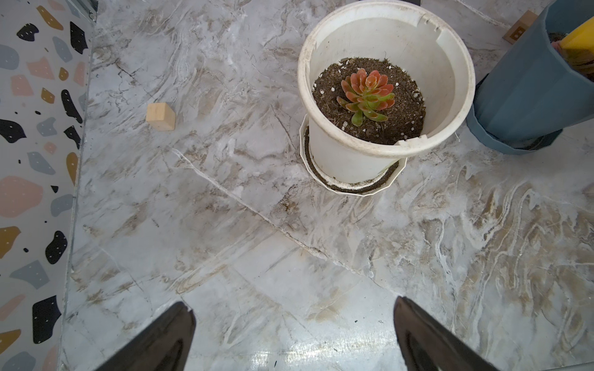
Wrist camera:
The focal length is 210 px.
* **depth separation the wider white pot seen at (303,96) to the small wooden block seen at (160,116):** 128 millimeters.
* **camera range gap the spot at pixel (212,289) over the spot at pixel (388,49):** 43 millimeters.
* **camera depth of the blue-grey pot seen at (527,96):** 250 millimeters.
